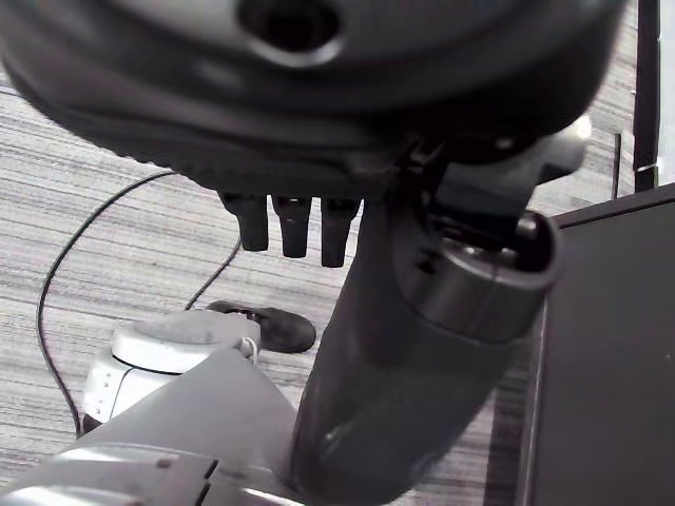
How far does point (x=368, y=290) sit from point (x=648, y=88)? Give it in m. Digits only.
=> 1.17
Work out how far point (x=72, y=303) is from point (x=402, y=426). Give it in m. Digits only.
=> 0.66
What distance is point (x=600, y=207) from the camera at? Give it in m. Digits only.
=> 0.33
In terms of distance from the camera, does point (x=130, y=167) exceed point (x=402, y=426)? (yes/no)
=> yes
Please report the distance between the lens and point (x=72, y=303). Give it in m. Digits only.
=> 0.55
